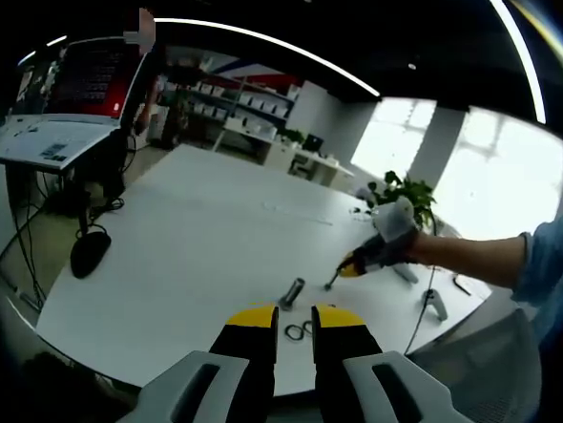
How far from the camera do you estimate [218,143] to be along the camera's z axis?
326.4 cm

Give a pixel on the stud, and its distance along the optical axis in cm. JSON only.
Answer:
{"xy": [293, 292], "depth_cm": 33.6}

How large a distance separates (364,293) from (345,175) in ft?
9.982

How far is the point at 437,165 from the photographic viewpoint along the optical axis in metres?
2.324

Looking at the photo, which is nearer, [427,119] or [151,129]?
[427,119]

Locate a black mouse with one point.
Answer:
(90,253)

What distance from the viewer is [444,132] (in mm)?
2231

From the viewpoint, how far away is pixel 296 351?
266 mm

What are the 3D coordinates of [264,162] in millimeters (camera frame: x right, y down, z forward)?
(-278, -801, 3264)

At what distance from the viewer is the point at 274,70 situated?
196.82 inches

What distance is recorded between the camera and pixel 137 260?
299 millimetres

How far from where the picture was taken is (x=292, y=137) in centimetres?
359.7

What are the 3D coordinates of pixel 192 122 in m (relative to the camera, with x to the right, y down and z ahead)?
(-2.549, -2.510, 4.939)

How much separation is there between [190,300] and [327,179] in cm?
338.4

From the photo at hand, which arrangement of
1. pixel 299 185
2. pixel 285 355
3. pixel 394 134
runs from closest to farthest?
pixel 285 355 < pixel 299 185 < pixel 394 134

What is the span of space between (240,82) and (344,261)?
242.33 inches

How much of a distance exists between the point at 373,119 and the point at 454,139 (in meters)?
2.346

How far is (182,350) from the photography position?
0.202 m

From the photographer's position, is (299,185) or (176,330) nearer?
(176,330)
